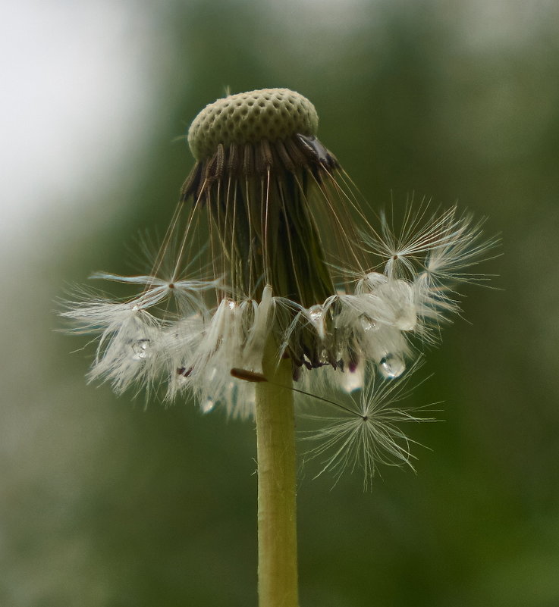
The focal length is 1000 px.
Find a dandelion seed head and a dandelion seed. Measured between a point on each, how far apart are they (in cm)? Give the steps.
Dandelion seed head: at (284, 283), depth ≈ 7.2 cm
Dandelion seed: at (365, 430), depth ≈ 8.1 cm
Difference in the image plane ≈ 1.3 cm
Depth difference = 8.1 − 7.2 = 0.9 cm
Straight-line distance = √(difference in the image plane² + depth difference²) = √(1.3² + 0.9²) = 1.6 cm
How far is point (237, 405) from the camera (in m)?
0.089
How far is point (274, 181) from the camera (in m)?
0.071
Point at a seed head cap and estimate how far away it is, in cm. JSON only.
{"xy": [252, 120], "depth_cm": 6.9}
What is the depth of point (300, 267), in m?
0.072
